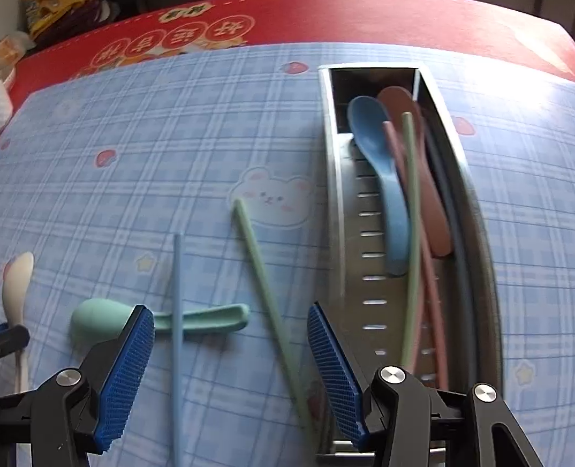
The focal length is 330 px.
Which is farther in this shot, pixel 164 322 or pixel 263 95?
pixel 263 95

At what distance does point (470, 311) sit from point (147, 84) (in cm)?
40.6

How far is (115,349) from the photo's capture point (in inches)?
3.21

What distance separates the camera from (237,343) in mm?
198

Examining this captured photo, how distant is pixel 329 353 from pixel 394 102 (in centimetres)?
22.3

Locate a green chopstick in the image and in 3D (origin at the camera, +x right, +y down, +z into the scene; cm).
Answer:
[265,285], at (-1.3, 3.3, 20.8)

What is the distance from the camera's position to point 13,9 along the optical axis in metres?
0.59

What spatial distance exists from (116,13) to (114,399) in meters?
1.08

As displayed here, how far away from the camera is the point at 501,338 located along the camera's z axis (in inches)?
5.53

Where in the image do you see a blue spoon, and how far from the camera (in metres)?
(380, 167), 0.228 metres

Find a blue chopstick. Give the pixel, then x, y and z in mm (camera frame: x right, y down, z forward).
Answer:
(177, 306), at (-73, 49, 209)

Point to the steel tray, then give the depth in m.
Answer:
(332, 199), 0.192 m

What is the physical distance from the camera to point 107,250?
9.57 inches

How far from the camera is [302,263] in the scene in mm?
219

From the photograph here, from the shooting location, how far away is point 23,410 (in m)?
0.05

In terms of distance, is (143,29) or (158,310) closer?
(158,310)

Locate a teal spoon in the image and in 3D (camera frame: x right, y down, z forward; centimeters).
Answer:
[105,319], at (-12.3, 6.0, 19.6)

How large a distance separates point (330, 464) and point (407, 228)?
0.14 meters

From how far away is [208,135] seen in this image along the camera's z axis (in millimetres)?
290

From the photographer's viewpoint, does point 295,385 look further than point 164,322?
No

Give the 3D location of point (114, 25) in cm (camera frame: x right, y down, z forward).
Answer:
(-32.5, -42.3, 50.1)

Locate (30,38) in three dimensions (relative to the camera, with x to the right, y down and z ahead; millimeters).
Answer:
(-674, -554, 584)
